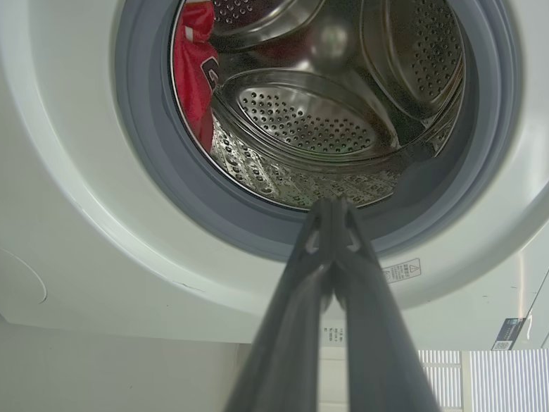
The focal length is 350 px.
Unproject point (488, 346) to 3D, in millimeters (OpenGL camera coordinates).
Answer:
(269, -181, -408)

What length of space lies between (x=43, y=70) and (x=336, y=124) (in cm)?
51.1

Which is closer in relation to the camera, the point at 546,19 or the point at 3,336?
the point at 546,19

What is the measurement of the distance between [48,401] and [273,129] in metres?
0.629

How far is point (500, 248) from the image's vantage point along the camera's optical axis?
328 millimetres

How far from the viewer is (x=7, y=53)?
0.307 m

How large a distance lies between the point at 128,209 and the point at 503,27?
0.393m

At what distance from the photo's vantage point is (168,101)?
0.388 meters

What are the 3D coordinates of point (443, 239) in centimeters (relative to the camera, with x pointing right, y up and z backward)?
(17.8, -3.6, -34.7)

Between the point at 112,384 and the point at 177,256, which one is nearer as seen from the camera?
the point at 177,256

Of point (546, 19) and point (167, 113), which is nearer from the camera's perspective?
point (546, 19)

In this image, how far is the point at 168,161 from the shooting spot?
1.179 ft

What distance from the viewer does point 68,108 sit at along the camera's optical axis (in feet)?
1.137

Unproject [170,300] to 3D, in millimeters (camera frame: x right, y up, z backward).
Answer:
(-122, -113, -453)

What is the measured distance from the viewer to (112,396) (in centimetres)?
83.2

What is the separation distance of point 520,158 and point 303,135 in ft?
1.633

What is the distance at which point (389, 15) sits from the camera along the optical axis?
554 millimetres

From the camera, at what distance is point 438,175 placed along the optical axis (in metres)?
0.332

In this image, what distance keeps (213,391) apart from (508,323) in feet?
4.004

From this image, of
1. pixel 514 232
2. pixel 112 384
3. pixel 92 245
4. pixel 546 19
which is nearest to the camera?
pixel 546 19

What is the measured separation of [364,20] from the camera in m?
0.570

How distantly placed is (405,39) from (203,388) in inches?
49.29

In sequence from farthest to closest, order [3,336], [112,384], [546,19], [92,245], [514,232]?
[112,384], [3,336], [92,245], [514,232], [546,19]
